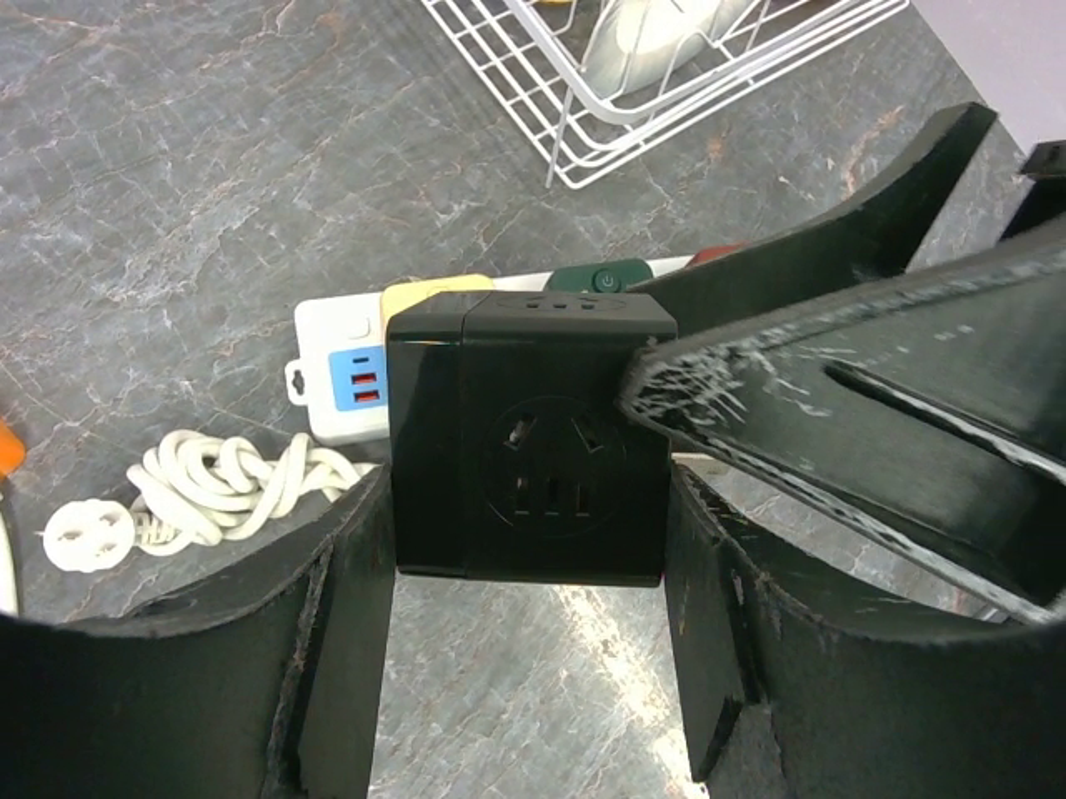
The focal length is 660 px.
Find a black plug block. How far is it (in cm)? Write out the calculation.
Pixel: (527, 481)
Opposite edges: (526, 579), (532, 293)
Size in the image = √((532 − 526)² + (579 − 293)²) = 286 px
True size ≈ 6.3 cm
Distance = focal length × true size ÷ size in the image = 660 × 6.3 ÷ 286 = 14.5 cm
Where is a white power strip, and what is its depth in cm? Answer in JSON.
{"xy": [335, 378], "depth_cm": 34.9}
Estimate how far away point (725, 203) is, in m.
0.47
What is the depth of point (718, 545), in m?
0.10
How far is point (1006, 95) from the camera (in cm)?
56.3
